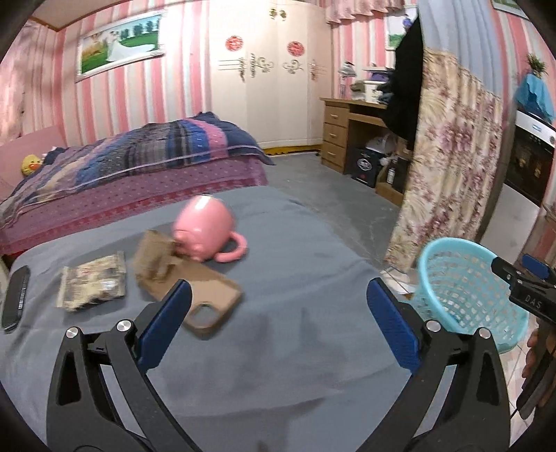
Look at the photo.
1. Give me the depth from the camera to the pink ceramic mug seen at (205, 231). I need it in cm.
26.2 cm
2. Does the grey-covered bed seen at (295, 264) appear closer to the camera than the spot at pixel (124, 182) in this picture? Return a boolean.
true
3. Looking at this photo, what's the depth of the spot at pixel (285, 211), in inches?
15.1 in
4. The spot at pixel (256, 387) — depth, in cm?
14.5 cm
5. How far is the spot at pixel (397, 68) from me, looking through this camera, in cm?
91.6 cm
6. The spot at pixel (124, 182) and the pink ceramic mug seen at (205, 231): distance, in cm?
86.4 cm
